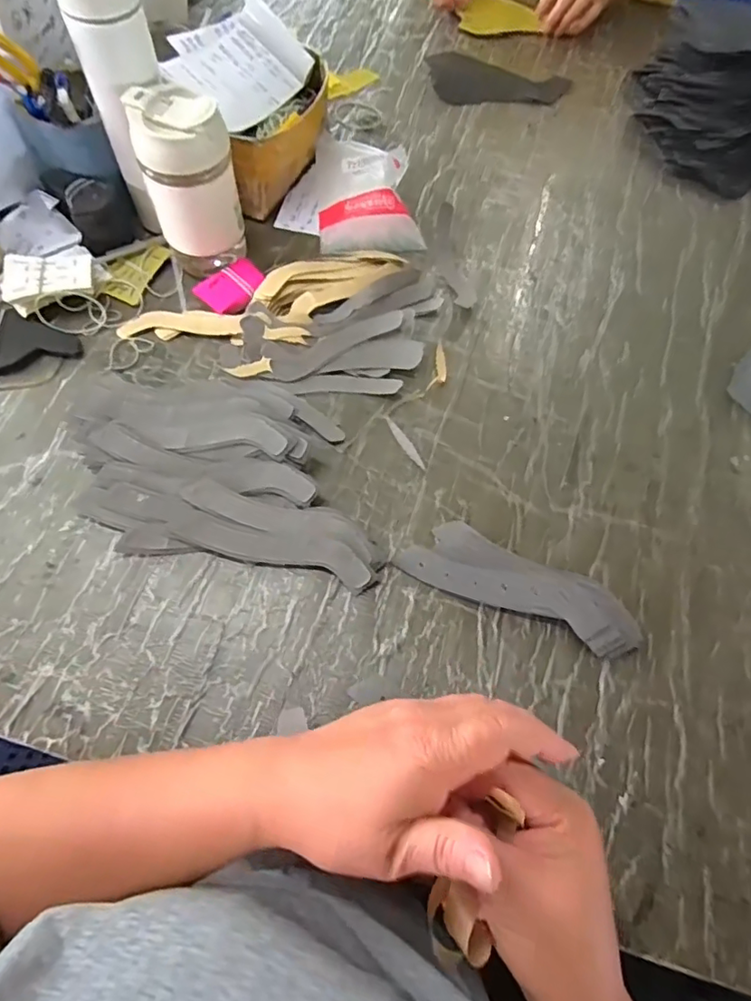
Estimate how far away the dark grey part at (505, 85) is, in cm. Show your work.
Edge pixels: (426, 59), (568, 92)
Real size ≈ 20.9 cm
Size in the image = sqrt((568 - 426)^2 + (92 - 59)^2) = 146 px
Focal length ≈ 550 px
Distance = focal length * real size / size in the image = 550 * 20.9 / 146 = 78.7 cm
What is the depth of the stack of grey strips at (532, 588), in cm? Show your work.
Edge pixels: (413, 546), (641, 645)
Real size ≈ 20.1 cm
Size in the image = sqrt((641 - 413)^2 + (645 - 546)^2) = 249 px
Distance = focal length * real size / size in the image = 550 * 20.1 / 249 = 44.4 cm
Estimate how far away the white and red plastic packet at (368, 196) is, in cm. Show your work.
Edge pixels: (318, 235), (422, 235)
Real size ≈ 12.1 cm
Size in the image = 422 - 318 = 104 px
Distance = focal length * real size / size in the image = 550 * 12.1 / 104 = 64.0 cm
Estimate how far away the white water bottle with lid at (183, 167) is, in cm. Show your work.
Edge pixels: (162, 81), (210, 272)
Real size ≈ 19.2 cm
Size in the image = sqrt((210 - 162)^2 + (272 - 81)^2) = 197 px
Distance = focal length * real size / size in the image = 550 * 19.2 / 197 = 53.6 cm
